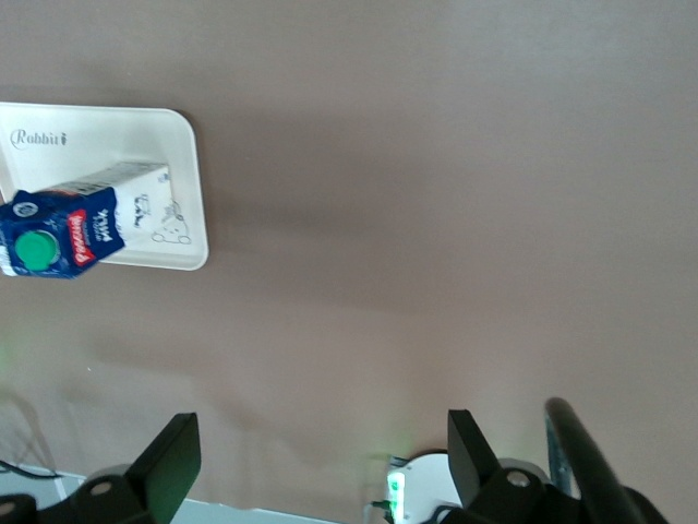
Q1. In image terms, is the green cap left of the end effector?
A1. Yes

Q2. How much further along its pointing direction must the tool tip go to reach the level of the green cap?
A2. 0.233 m

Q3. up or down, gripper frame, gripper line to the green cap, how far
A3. 0.050 m up

